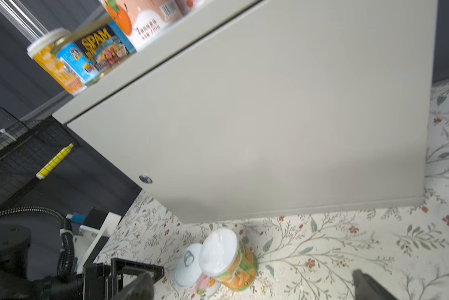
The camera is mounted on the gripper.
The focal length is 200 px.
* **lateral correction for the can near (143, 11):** left
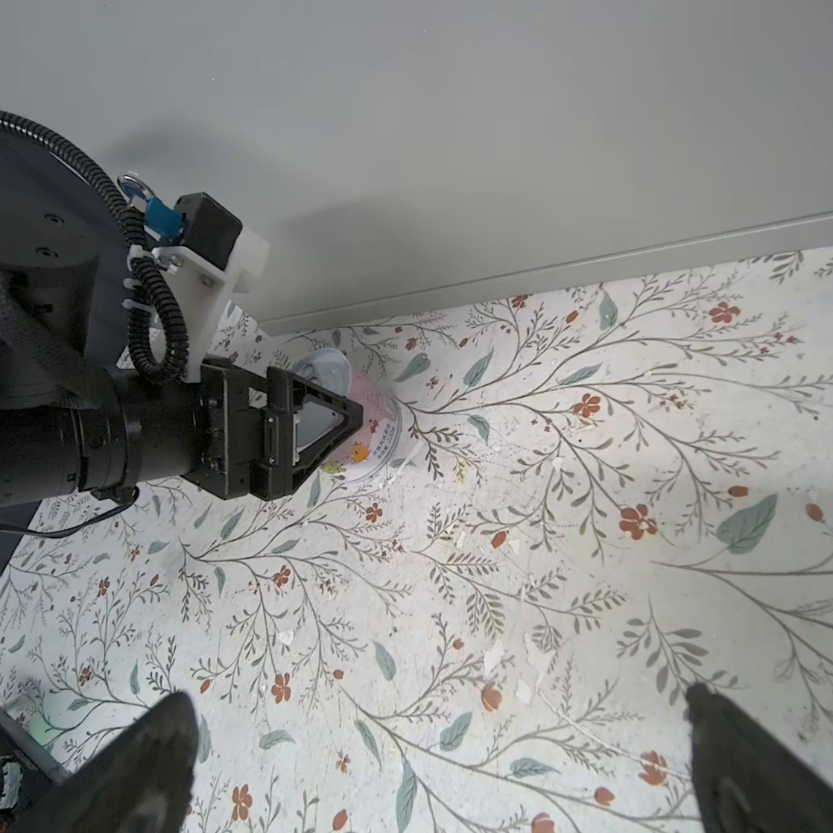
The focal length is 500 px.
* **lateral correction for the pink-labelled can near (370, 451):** left
